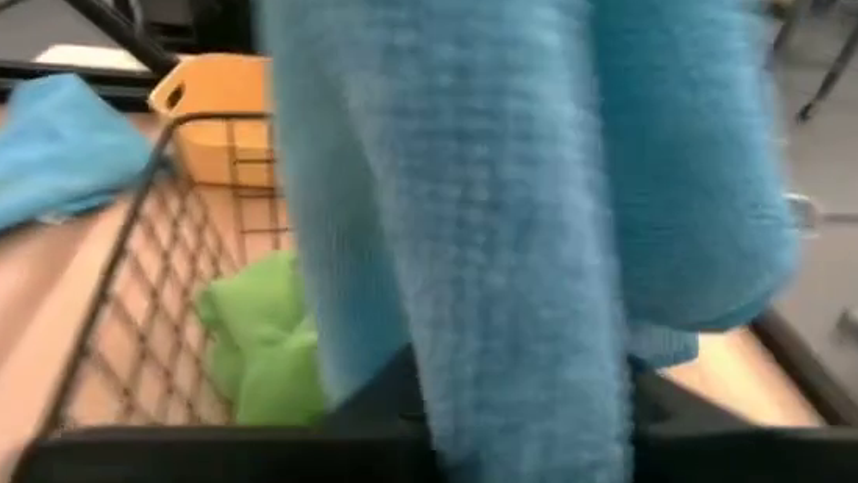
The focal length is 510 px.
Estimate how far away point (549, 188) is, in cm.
6.4
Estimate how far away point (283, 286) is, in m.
0.28
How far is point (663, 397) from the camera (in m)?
0.07
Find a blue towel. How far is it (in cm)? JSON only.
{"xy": [527, 185], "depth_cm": 6.3}
